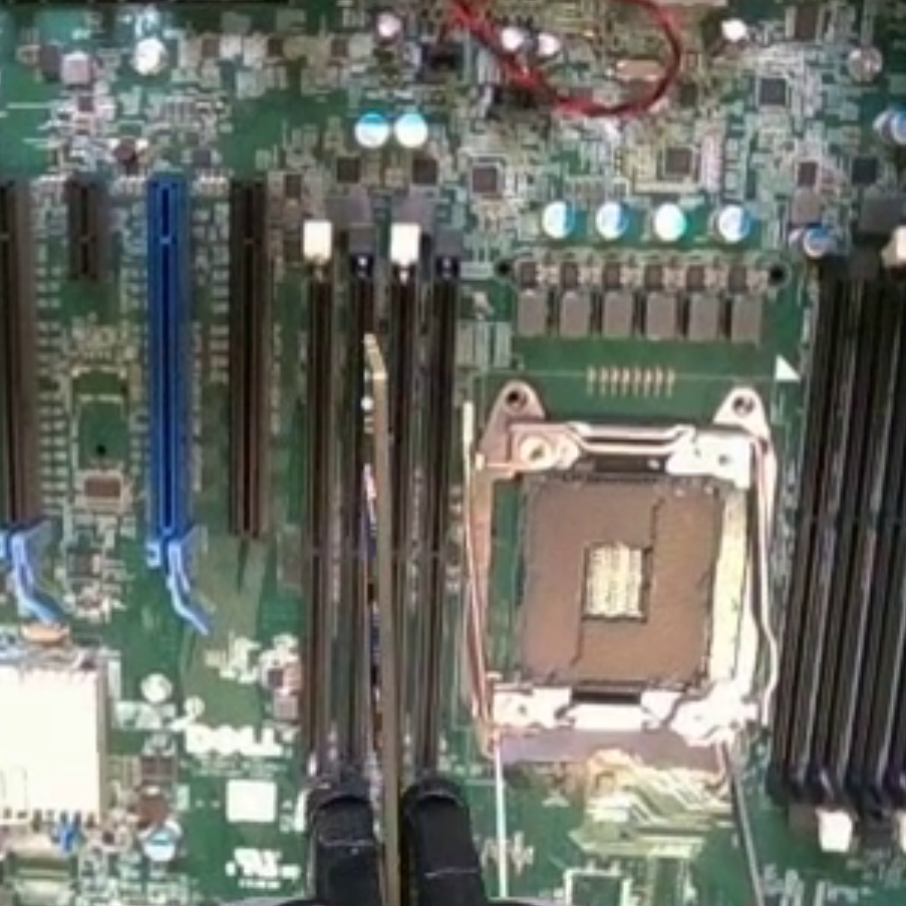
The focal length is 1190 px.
Grasp planning: width of the CPU socket at (624, 537) in millimetres? -> 75
